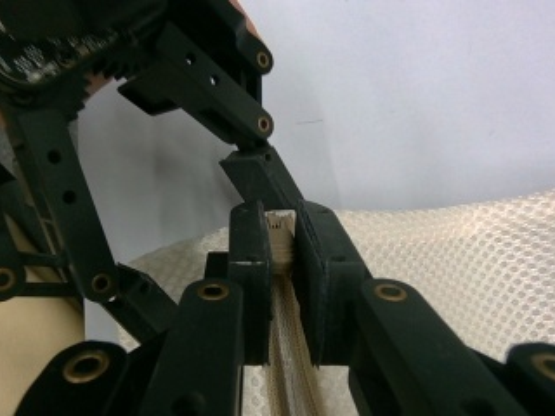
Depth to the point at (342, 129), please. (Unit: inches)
7.5 in
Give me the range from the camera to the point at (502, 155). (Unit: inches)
7.4 in
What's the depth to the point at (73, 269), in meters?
0.095 m
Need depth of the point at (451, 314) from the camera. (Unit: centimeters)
15.5 cm
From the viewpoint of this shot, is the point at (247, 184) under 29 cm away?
yes
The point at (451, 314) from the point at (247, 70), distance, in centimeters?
12.3 cm
